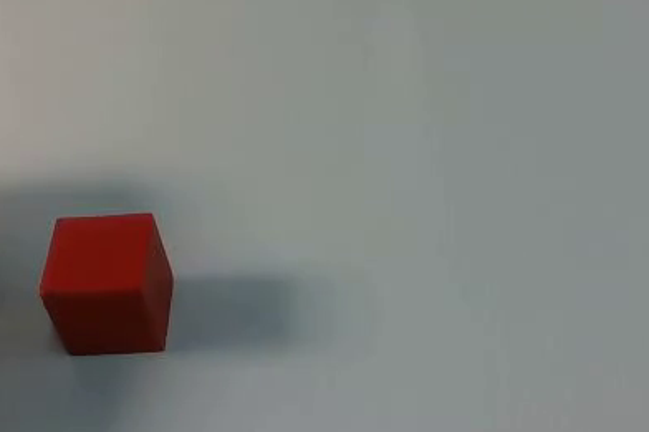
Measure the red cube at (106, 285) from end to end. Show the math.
True size ≈ 6.6 cm
Endpoints: (103, 217), (109, 351)
Size in pixels = sqrt((109 - 103)^2 + (351 - 217)^2) = 134 px
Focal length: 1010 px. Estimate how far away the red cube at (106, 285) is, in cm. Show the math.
Depth = focal length * true size / size in pixels = 1010 * 6.6 / 134 = 49.7 cm
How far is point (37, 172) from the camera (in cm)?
60.2
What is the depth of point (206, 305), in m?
0.519
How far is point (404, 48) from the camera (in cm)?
63.5
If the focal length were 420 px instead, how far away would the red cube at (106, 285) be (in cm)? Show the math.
Depth = focal length * true size / size in pixels = 420 * 6.6 / 134 = 20.7 cm
